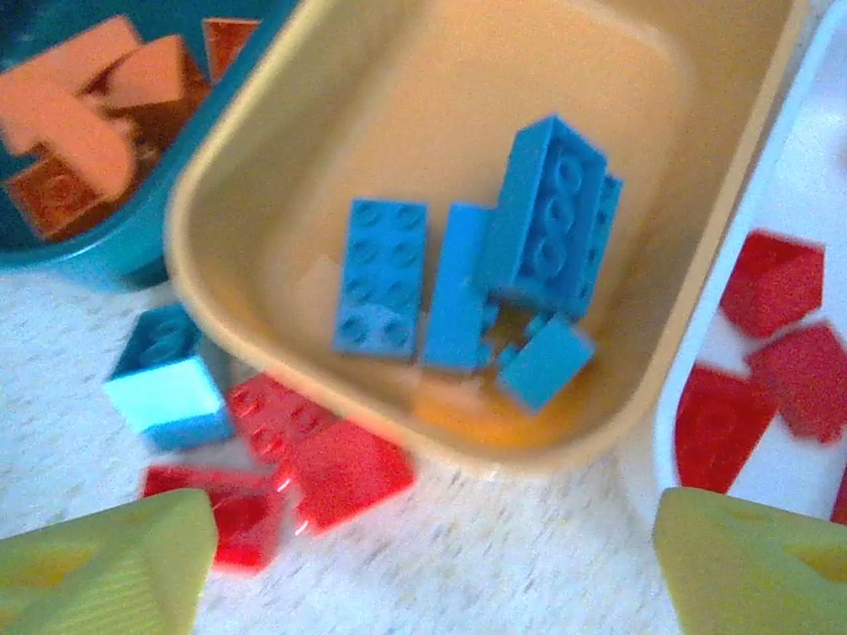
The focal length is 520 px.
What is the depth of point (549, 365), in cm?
18.4
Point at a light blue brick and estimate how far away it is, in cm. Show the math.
Location: (387, 234)
Edges: (373, 354), (389, 202)
Apparent span = sqrt((389 - 373)^2 + (354 - 202)^2) = 153 px
Real span ≈ 6.3 cm
Distance from the camera = focal length * real span / apparent span = 520 * 6.3 / 153 = 21.4 cm
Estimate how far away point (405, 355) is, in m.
0.195
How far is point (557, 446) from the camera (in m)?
0.150
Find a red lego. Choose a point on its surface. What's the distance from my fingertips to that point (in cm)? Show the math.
Where the fingertips would meet: pixel (433, 515), depth ≈ 9.3 cm
Red lego: pixel (774, 287), depth ≈ 20.1 cm
Forward = object depth - fingertip depth = 20.1 - 9.3 = 10.8 cm
Right of the fingertips ≈ 13.5 cm
Down from the fingertips ≈ -4.8 cm
Distance = sqrt(forward^2 + right^2 + down^2) = sqrt(10.8^2 + 13.5^2 + (-4.8)^2) = 17.9 cm
